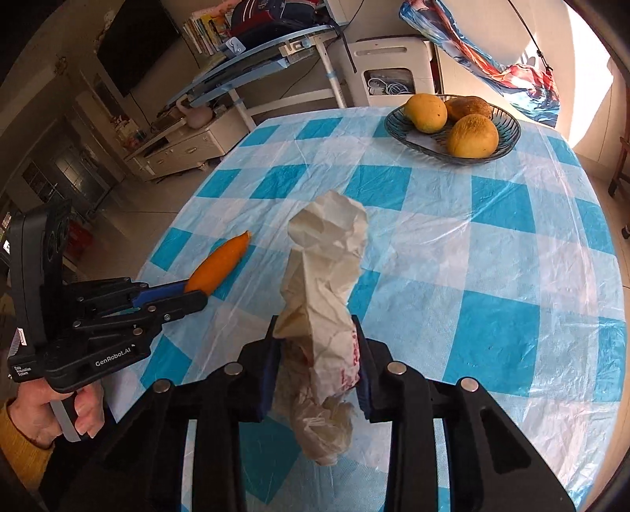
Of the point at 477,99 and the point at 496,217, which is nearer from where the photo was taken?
the point at 496,217

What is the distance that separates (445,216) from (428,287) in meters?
0.060

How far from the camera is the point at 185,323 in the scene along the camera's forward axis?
7.26 inches

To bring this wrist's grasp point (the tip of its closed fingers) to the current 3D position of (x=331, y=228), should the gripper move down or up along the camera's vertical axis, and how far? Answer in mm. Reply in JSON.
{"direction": "up", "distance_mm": 51}

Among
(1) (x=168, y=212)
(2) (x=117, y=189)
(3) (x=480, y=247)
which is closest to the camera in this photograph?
(3) (x=480, y=247)

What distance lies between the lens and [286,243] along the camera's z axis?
19.5 cm

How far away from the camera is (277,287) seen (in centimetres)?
17.4

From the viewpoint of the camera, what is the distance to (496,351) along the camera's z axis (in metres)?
0.097

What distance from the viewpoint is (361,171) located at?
21.4 centimetres

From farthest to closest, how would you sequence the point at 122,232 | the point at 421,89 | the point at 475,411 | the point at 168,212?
the point at 122,232 > the point at 168,212 > the point at 421,89 > the point at 475,411

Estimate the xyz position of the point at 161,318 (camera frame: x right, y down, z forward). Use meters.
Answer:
(-0.114, 0.041, 0.150)

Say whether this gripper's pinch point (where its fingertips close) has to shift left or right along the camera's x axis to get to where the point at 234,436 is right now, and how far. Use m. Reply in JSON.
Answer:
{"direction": "left", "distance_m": 0.022}

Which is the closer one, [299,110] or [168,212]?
[299,110]

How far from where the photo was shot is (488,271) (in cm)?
12.3

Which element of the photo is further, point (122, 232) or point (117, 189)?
point (117, 189)

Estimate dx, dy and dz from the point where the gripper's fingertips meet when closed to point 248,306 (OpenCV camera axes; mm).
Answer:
(-51, -5, 44)

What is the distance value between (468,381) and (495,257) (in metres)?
0.101

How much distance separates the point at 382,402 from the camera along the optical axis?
0.207 ft

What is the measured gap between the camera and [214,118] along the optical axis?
1.153 meters

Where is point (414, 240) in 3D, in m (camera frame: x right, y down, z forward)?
(0.068, -0.016, 0.156)

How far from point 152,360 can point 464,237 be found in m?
0.275

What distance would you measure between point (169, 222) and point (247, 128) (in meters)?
0.757

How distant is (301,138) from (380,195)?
0.170m

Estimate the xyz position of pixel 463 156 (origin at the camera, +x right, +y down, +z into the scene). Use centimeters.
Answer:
(12.7, -9.3, 16.5)

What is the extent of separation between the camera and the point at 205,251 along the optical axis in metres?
0.229

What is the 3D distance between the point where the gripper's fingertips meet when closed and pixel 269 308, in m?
0.050

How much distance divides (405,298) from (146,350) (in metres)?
0.167
